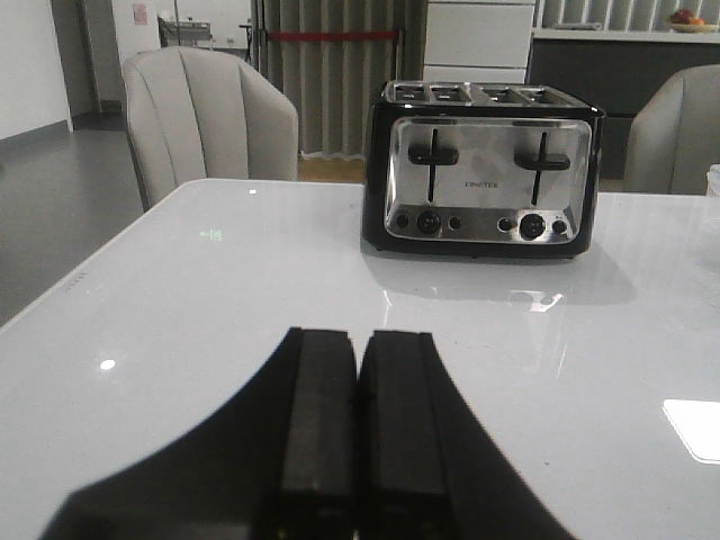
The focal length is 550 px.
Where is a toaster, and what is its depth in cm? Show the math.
Location: (480, 169)
Endpoints: (367, 164), (597, 174)
Size in the image = √((597 − 367)² + (174 − 164)²) = 230 px
Physical size ≈ 25.2 cm
Distance = focal length × physical size / size in the image = 550 × 25.2 / 230 = 60.3 cm
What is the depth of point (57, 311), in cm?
51.7
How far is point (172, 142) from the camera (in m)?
1.472
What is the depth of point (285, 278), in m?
0.591
